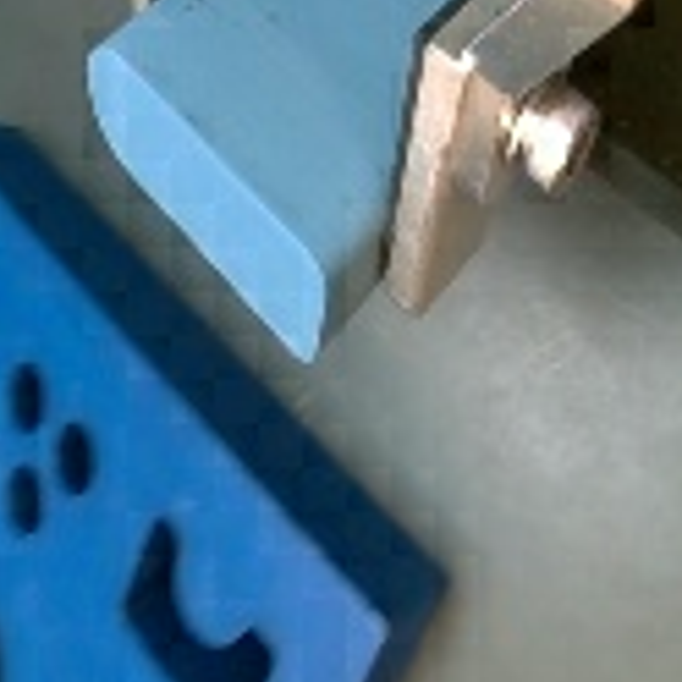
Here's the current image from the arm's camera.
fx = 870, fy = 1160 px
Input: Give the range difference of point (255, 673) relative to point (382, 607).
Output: It's 4.7 centimetres farther away.
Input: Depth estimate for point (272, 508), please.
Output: Depth: 24.4 centimetres.
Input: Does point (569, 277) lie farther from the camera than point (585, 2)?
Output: Yes
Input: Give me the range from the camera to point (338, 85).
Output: Roughly 14.2 centimetres.
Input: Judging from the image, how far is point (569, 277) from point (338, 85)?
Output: 13.3 centimetres or so.
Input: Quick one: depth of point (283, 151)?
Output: About 13.5 centimetres.
